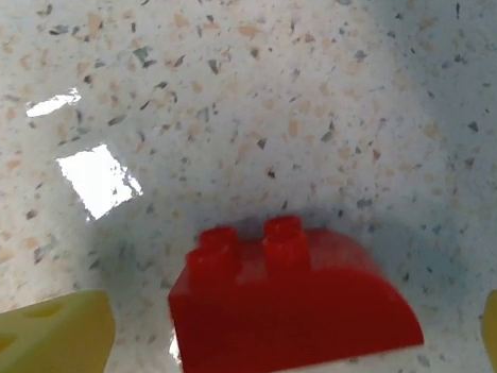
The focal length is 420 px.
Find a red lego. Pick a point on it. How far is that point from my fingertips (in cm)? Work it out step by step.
Where the fingertips would meet: pixel (296, 310), depth: about 9.3 cm
Red lego: pixel (292, 298), depth: about 8.0 cm
Ahead = object depth - fingertip depth = 8.0 - 9.3 = -1.3 cm
Right of the fingertips: about -0.1 cm
Down from the fingertips: about -0.7 cm
Total distance = sqrt(ahead^2 + right^2 + down^2) = sqrt((-1.3)^2 + (-0.1)^2 + (-0.7)^2) = 1.5 cm
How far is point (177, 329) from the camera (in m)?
0.079
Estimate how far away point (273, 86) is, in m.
0.106
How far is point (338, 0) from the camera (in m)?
0.105
